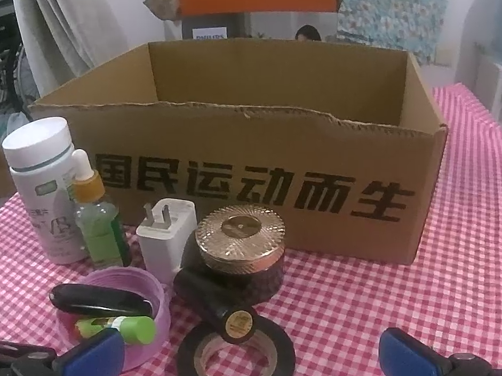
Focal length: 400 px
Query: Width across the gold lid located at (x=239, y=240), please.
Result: ~54 millimeters
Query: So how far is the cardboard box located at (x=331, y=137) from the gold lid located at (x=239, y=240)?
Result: ~84 millimeters
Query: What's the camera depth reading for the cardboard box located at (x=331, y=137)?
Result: ~230 millimeters
